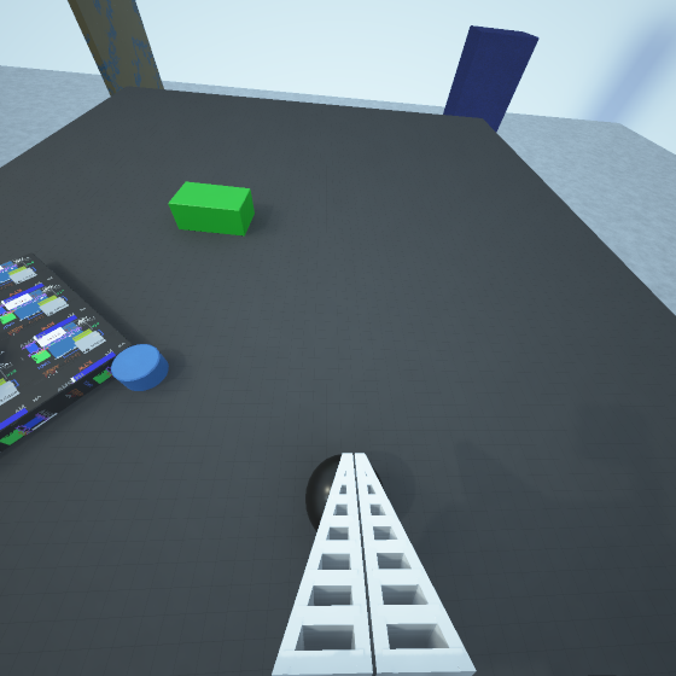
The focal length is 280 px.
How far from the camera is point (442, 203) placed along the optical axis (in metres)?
0.52

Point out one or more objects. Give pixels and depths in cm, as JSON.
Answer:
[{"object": "block", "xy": [213, 208], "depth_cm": 38.2}, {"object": "cylinder", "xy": [140, 367], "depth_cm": 25.2}]

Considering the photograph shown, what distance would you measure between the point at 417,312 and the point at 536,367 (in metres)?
0.15

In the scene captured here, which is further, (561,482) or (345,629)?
(561,482)

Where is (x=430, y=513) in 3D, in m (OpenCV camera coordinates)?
(0.074, 0.140, 0.221)

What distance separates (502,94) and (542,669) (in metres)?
2.82

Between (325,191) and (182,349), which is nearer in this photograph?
(182,349)

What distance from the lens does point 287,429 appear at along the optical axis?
25.2 centimetres

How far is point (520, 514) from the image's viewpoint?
8.88 inches

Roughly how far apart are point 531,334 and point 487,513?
22.2 cm

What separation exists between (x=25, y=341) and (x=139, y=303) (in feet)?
0.32

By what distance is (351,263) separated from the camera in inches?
15.60

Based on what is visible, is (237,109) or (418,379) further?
(237,109)

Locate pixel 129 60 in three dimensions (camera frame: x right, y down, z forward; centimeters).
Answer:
(-140.5, -186.9, 186.9)

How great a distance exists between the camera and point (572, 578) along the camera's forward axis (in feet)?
0.67

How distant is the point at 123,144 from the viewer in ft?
1.85

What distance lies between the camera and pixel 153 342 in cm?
29.4

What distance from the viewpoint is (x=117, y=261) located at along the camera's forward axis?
0.36 meters
